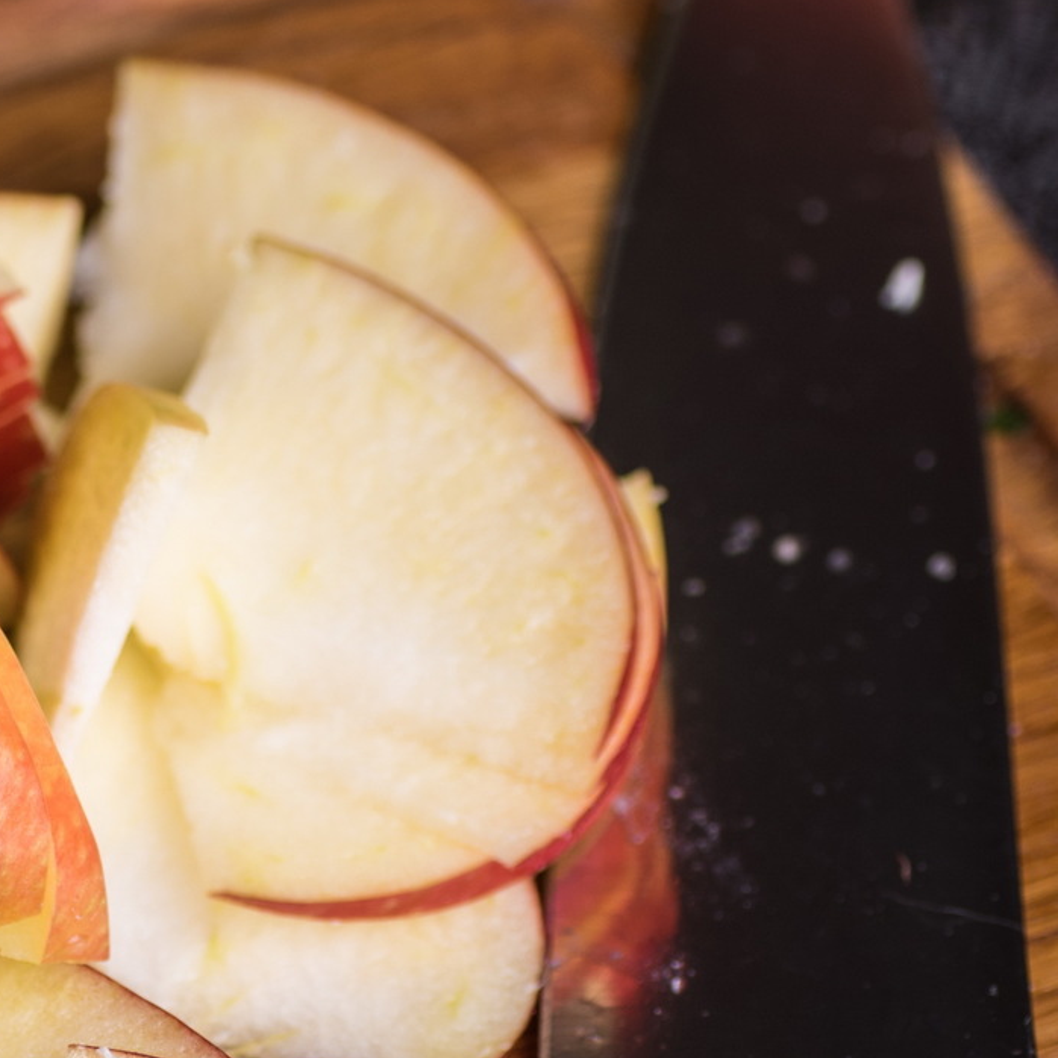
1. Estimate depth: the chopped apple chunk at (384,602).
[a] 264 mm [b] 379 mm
b
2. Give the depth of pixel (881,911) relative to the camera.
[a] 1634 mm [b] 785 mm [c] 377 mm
c
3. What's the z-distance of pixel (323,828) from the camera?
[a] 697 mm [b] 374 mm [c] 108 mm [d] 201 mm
b
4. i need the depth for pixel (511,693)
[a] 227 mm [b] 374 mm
b
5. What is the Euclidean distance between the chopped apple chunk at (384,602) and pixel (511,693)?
11 mm
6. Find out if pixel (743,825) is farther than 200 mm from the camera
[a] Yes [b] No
a
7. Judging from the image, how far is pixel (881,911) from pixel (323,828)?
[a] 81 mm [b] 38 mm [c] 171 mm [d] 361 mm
b
